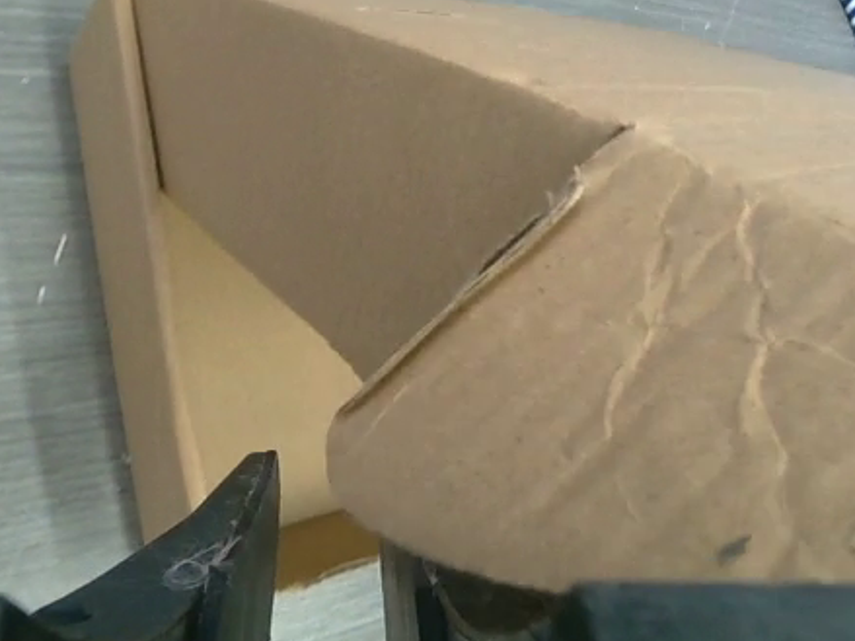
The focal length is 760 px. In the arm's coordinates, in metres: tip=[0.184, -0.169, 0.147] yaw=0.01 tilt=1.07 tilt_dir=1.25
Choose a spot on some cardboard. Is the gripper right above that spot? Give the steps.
Cardboard: pixel (628, 271)
Where the gripper would land: (162, 457)
Error right in the image ≈ -0.012 m, after correcting for the viewing angle (in raw pixels, the point is right of the landing spot)
Error up in the image ≈ 0.021 m
Image right, in the arm's axes = (cos(yaw), sin(yaw)) = (cos(0.01), sin(0.01)) = (1.000, 0.010)
Image up, in the arm's axes = (-sin(yaw), cos(yaw)) = (-0.010, 1.000)
Move = error right * image right + error up * image up = -0.012 * (1.000, 0.010) + 0.021 * (-0.010, 1.000) = (-0.012, 0.021) m
New position = tip + move = (0.184, -0.169) + (-0.012, 0.021) = (0.172, -0.148) m
Distance to move = sqrt((-0.012)^2 + 0.021^2) = 0.024 m
Lined up (within 0.02 m)? 0.024 >= 0.02, so no
